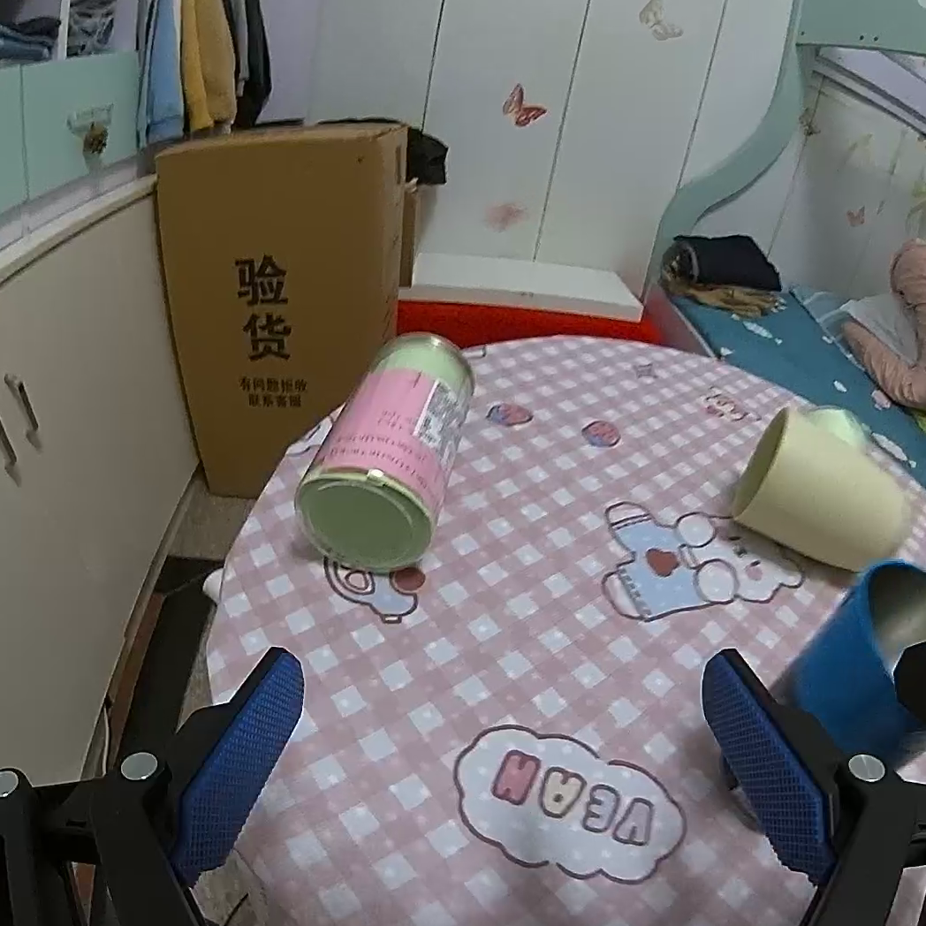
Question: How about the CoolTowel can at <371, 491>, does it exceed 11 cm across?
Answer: No

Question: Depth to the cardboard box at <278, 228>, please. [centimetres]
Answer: Roughly 80.9 cm from the viewpoint.

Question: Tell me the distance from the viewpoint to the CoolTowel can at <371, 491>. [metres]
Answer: The depth is 0.229 m.

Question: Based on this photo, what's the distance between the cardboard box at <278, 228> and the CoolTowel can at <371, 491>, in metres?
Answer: I'd say 0.825 m.

